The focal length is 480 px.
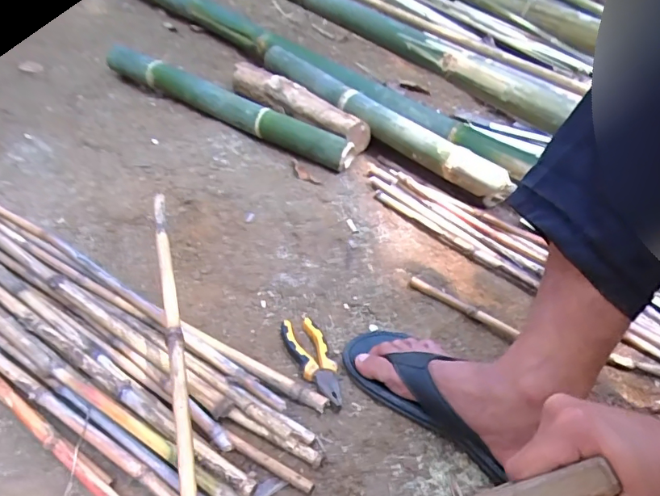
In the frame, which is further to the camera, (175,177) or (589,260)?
(175,177)

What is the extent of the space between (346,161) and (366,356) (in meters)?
0.471

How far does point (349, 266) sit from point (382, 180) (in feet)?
0.813

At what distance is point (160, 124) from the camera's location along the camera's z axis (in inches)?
39.83

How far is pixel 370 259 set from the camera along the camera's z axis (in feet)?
2.579

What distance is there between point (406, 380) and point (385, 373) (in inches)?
1.08

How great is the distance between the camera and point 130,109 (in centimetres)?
105.7

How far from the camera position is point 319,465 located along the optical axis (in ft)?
1.580

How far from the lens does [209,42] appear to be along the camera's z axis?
1.484 metres

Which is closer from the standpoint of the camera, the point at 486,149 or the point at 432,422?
the point at 432,422

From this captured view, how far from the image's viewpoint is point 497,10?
213.9cm

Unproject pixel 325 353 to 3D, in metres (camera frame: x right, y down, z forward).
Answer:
(-0.006, 0.132, 0.605)

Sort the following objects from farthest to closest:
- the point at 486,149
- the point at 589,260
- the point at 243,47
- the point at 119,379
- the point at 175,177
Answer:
the point at 243,47, the point at 486,149, the point at 175,177, the point at 119,379, the point at 589,260

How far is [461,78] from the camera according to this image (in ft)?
3.187

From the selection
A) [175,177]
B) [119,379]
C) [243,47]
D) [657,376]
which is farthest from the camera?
[243,47]

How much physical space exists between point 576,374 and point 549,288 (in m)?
0.083

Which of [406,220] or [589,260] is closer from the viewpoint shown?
[589,260]

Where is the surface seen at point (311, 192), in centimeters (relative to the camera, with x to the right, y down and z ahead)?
(-3.5, -10.2, 88.9)

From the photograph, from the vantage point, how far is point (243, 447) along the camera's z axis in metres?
0.481

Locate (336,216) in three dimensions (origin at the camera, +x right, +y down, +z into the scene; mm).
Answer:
(11, -55, 852)

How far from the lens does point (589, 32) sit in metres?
1.912

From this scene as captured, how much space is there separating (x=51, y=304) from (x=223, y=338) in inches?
8.42

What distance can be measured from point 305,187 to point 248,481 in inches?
22.51
